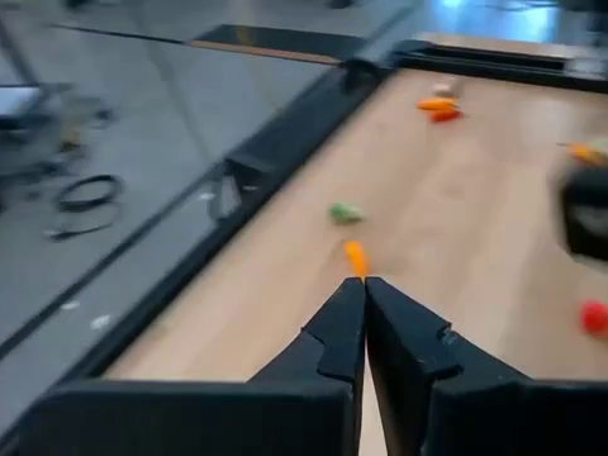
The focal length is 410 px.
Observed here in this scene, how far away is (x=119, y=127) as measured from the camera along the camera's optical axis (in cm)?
257.6

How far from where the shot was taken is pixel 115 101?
2861 mm

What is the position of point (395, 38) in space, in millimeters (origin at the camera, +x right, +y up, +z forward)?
(671, 1378, 2959)

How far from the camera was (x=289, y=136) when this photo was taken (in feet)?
3.722

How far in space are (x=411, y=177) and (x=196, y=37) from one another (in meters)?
3.589

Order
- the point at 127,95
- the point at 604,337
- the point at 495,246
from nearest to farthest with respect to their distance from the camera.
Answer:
the point at 604,337, the point at 495,246, the point at 127,95

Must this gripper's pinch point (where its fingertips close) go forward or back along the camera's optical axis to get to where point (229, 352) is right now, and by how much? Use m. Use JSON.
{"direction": "forward", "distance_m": 0.266}

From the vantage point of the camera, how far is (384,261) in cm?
42.5

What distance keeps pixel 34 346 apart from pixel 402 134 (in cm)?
149.1

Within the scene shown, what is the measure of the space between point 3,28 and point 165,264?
221.4cm

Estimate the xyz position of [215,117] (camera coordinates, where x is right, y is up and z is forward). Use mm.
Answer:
(-524, 664, 2501)

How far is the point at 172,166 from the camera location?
2.172 m

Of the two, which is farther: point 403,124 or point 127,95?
point 127,95

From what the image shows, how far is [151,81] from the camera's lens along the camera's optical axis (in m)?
3.016

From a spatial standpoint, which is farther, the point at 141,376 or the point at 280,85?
the point at 280,85

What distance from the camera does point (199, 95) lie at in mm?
2753

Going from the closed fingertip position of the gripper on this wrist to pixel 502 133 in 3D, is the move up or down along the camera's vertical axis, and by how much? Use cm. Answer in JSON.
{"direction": "up", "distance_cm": 15.2}

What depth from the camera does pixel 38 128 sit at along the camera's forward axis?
270.8 cm

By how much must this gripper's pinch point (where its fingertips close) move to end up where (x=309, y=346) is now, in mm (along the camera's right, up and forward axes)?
(-15, 1, -40)

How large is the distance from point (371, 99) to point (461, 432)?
2.235 feet

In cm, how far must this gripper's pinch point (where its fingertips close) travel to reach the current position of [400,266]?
31.9

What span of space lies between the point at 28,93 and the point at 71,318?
1.868 m

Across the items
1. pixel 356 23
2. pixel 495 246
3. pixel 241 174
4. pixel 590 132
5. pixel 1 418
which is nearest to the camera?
pixel 495 246

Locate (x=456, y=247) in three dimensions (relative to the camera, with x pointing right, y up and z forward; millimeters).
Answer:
(161, -21, 423)

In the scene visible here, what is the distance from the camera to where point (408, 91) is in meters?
0.680

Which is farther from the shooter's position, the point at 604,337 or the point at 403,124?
the point at 403,124

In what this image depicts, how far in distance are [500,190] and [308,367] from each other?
48.0cm
